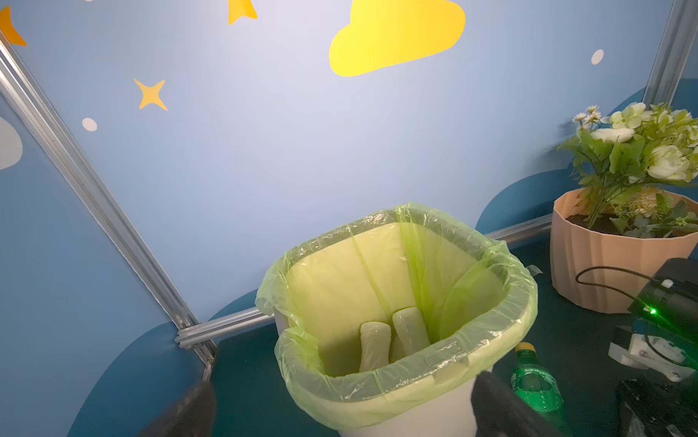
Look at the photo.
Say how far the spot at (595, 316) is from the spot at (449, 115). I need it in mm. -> Approximately 475 mm.
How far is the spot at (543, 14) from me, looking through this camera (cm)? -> Approximately 50.1 cm.
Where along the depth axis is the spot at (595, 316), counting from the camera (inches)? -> Approximately 20.5 in.
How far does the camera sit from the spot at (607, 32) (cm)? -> Approximately 53.9 cm.
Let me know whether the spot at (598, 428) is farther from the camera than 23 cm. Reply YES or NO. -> YES.
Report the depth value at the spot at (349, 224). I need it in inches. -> Approximately 15.5 in.
